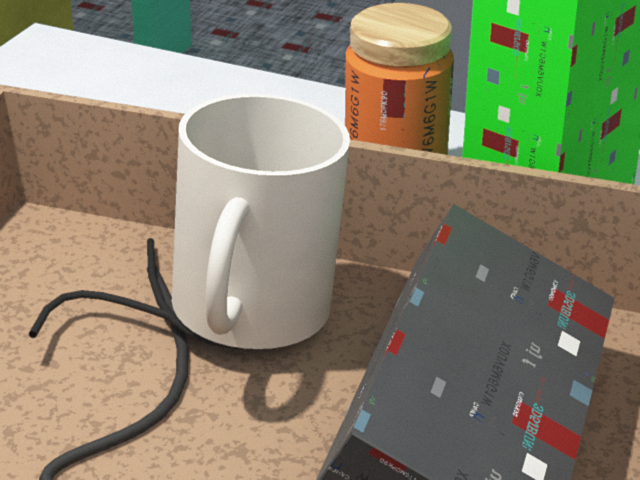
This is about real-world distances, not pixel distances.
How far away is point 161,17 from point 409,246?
2.25m

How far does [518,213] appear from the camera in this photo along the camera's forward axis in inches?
29.25

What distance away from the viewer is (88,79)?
979 mm

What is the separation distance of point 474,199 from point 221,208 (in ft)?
0.50

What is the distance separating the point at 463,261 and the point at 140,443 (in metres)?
0.17

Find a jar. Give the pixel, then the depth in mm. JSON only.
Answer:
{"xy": [400, 77], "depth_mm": 778}

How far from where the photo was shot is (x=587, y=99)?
0.74m

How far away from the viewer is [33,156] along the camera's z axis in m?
0.82

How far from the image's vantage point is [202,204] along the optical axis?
26.24 inches

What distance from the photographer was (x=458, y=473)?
56.5 centimetres

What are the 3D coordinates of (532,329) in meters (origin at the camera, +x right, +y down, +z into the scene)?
(0.096, 0.041, 0.652)

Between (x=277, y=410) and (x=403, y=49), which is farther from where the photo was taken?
(x=403, y=49)

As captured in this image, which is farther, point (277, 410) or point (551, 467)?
point (277, 410)

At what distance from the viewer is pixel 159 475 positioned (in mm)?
647

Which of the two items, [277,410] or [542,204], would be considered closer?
[277,410]

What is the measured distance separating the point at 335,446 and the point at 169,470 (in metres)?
0.10

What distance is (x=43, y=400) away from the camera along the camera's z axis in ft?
2.26

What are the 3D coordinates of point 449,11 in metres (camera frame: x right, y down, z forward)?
(0.220, -0.389, 2.445)
